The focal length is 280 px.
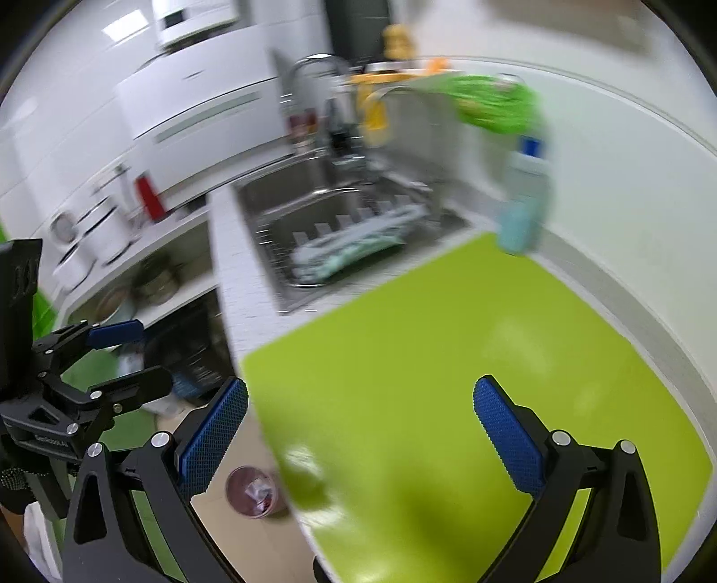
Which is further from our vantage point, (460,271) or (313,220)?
(313,220)

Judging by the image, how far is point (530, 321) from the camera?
13.61 inches

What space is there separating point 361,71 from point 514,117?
1.434 ft

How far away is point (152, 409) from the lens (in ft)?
3.332

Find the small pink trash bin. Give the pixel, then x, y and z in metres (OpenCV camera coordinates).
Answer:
[252, 491], at (-0.440, 0.752, 0.861)

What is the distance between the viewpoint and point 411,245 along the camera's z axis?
0.484 meters

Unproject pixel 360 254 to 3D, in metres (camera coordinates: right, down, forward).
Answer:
(-0.002, -0.075, 0.418)

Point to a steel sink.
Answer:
(331, 215)

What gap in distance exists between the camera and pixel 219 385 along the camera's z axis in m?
1.160

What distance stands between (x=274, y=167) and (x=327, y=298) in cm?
76.7

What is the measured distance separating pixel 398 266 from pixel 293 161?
0.753 meters

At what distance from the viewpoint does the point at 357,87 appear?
398mm

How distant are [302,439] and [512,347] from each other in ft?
0.945

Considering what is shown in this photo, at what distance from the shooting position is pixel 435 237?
0.493 metres

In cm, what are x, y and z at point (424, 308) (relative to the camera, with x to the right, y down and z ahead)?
(8.8, 0.6, 38.8)

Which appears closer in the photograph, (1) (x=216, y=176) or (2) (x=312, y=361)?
(2) (x=312, y=361)

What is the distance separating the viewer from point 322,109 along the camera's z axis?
938 mm

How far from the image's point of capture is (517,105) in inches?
10.33

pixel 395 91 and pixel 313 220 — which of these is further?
pixel 313 220

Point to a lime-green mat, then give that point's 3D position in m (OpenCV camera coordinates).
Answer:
(448, 381), at (0.103, 0.093, 0.310)
